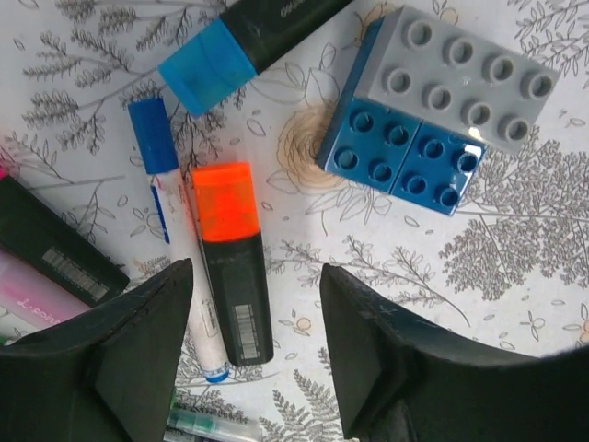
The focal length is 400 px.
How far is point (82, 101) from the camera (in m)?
0.173
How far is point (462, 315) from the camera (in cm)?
21.5
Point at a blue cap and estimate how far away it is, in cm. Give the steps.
Location: (207, 69)
Edges: (174, 92), (238, 45)
Apparent size = sqrt((238 - 174)^2 + (92 - 45)^2) = 79 px
True size ≈ 3.1 cm
Distance = focal length * true size / apparent size = 400 * 3.1 / 79 = 15.7 cm
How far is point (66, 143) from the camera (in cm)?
17.8
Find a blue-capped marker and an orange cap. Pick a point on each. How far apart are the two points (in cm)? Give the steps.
Blue-capped marker: at (147, 110), depth ≈ 16.3 cm
Orange cap: at (224, 180), depth ≈ 17.1 cm
Offset across the image ≈ 4.2 cm
Depth offset = 17.1 - 16.3 = 0.8 cm
Total distance = sqrt(offset across the image^2 + depth offset^2) = sqrt(4.2^2 + 0.8^2) = 4.3 cm
